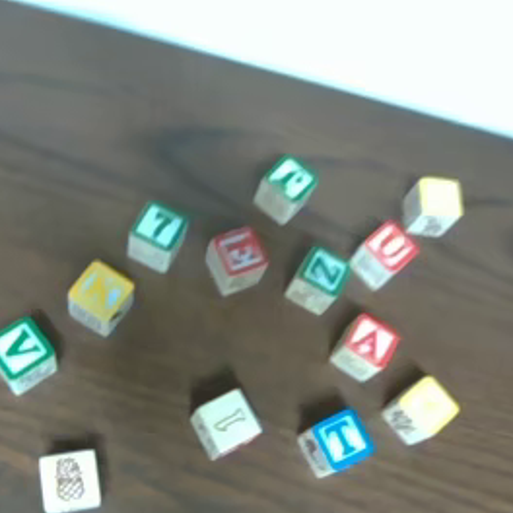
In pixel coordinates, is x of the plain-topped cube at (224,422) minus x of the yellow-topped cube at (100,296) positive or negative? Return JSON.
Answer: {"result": "positive"}
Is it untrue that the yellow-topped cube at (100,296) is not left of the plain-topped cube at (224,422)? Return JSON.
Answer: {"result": "yes"}
